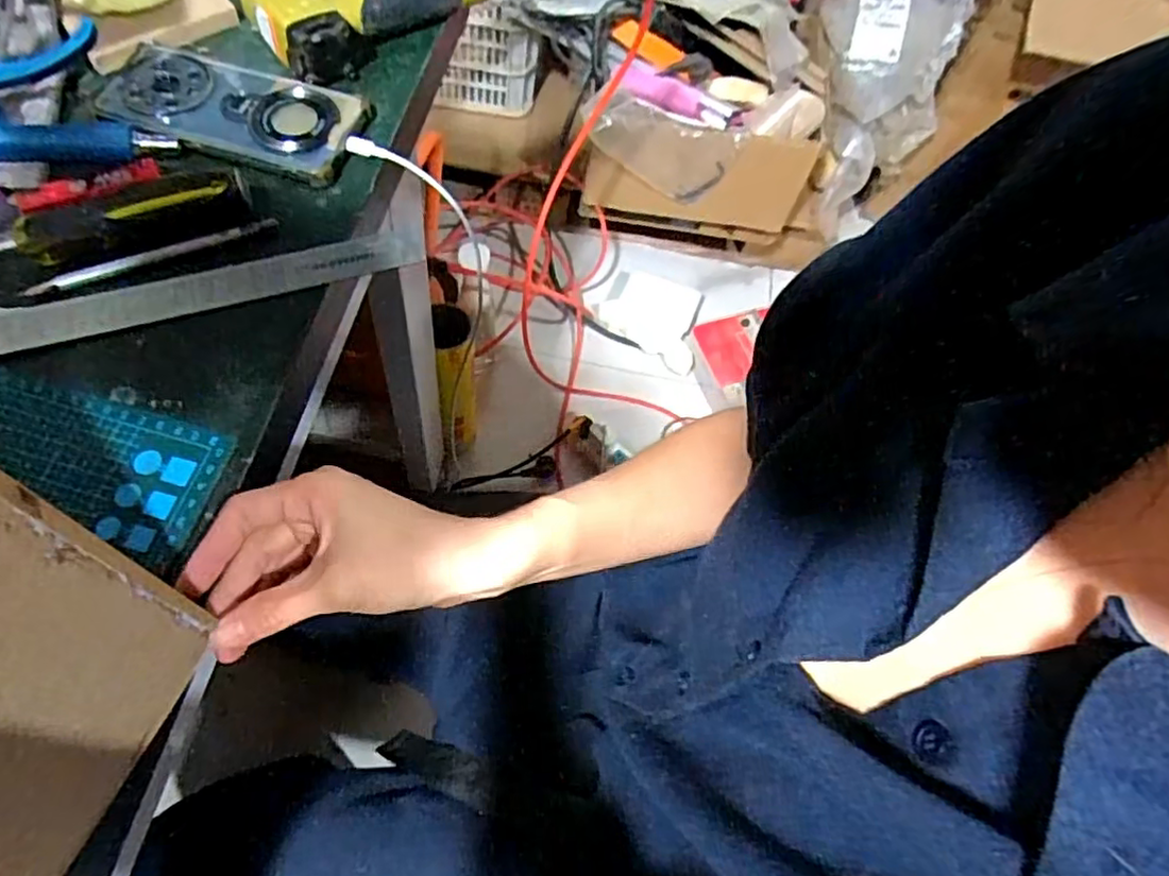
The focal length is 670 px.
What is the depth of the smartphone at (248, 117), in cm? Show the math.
Edge pixels: (100, 81), (348, 149)
Real span across the view ≈ 16.8 cm
Span in pixels = √((348 − 100)² + (149 − 81)²) = 257 px
Distance from the camera = focal length × real span / span in pixels = 670 × 16.8 / 257 = 43.8 cm
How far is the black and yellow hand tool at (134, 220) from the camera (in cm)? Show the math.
Edge pixels: (19, 250), (242, 187)
Real span across the view ≈ 13.6 cm
Span in pixels = √((242 − 19)² + (250 − 187)²) = 232 px
Distance from the camera = focal length × real span / span in pixels = 670 × 13.6 / 232 = 39.3 cm
